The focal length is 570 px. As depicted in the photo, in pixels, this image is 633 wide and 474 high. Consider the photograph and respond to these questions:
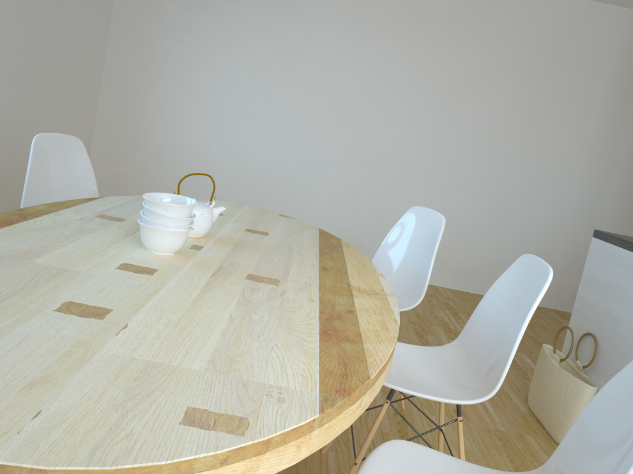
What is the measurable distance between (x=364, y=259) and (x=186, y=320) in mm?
1037

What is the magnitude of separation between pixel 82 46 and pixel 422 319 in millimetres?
3326

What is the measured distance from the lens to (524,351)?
381 centimetres

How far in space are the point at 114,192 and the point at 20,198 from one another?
1147 mm

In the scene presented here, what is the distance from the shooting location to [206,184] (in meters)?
5.02

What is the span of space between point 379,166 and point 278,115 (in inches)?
39.3

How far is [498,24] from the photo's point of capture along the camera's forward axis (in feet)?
15.6

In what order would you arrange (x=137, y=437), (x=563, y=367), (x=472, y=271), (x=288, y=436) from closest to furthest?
(x=137, y=437)
(x=288, y=436)
(x=563, y=367)
(x=472, y=271)

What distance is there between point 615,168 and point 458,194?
4.57ft

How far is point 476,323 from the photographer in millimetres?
1982

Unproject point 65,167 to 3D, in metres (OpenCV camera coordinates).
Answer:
(-1.19, -0.33, 2.66)

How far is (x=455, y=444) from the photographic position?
2.40m

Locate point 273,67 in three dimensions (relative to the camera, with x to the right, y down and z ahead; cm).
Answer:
(-37, -147, 483)

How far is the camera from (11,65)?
344cm

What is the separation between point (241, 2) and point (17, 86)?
2.02 metres

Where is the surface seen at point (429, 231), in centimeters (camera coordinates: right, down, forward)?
(52, -2, 262)

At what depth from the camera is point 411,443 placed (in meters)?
1.36

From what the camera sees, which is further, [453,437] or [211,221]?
[453,437]

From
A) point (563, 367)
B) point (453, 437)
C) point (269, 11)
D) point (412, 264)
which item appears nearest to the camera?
point (453, 437)

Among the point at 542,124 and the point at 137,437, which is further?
the point at 542,124

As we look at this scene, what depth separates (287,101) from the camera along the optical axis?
4.89 m

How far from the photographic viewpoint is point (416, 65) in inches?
190
